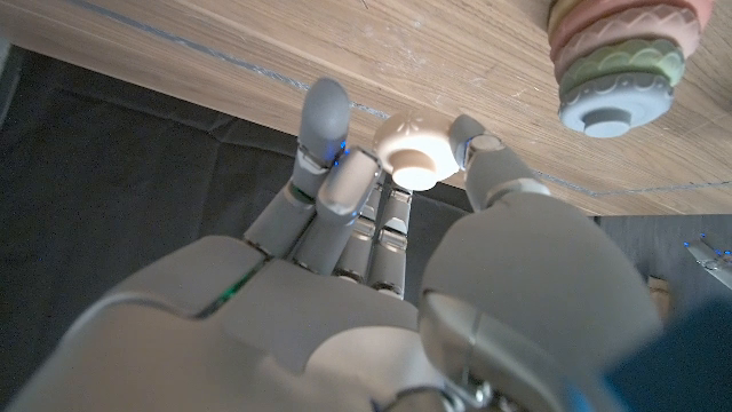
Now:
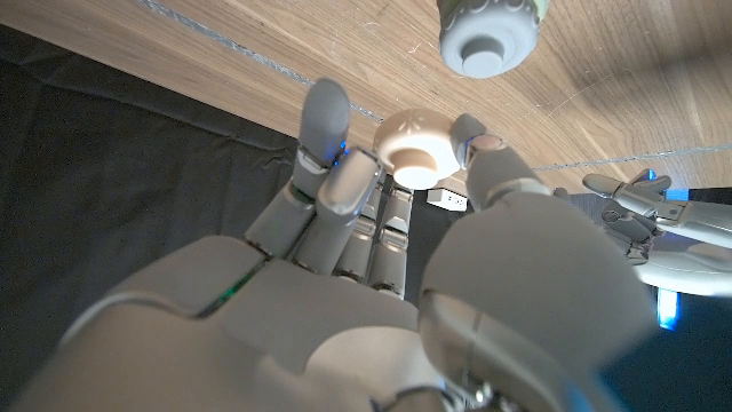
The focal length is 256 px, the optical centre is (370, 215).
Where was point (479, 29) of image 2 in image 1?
[606, 103]
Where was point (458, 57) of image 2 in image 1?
[579, 122]
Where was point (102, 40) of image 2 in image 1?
[259, 109]
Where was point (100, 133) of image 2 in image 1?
[250, 174]
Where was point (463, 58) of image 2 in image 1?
[586, 124]
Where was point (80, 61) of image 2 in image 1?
[240, 123]
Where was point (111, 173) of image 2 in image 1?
[256, 203]
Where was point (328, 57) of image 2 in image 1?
[432, 106]
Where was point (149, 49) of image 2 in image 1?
[288, 112]
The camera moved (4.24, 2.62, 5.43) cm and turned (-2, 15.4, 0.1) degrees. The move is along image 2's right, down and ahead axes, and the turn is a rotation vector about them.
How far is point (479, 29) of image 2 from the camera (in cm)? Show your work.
In image 1: (606, 103)
Lens distortion: small, but non-square pixels can throw off triangulation
Estimated depth ≈ 15.3 cm
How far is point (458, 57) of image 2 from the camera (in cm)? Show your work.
In image 1: (579, 122)
Lens distortion: small, but non-square pixels can throw off triangulation
Estimated depth ≈ 17.5 cm
